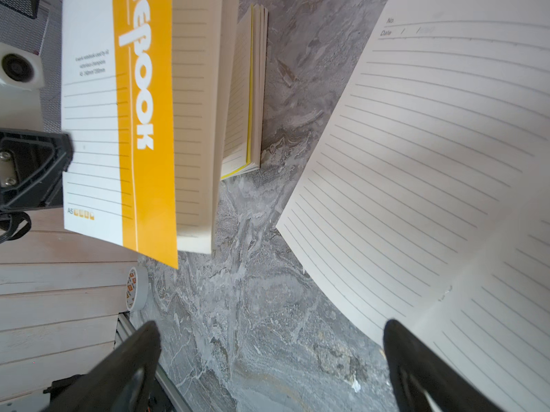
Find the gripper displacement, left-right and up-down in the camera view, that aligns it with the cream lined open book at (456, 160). Right: 4.6 inches / up: 1.8 inches
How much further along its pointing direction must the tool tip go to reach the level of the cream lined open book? Roughly 3.2 inches
